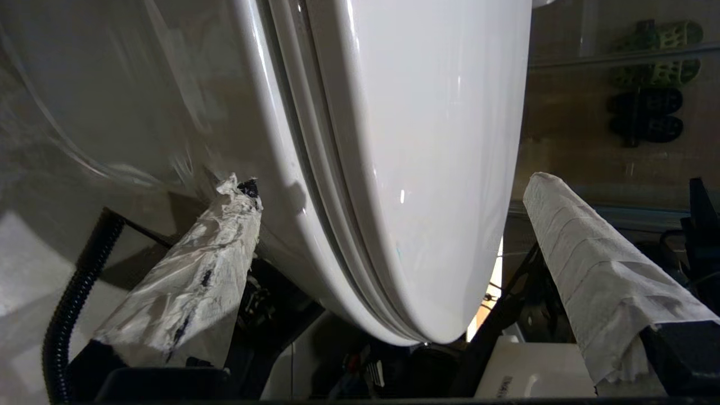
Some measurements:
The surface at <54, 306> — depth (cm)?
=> 45.6 centimetres
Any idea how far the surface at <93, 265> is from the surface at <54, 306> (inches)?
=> 2.5 inches
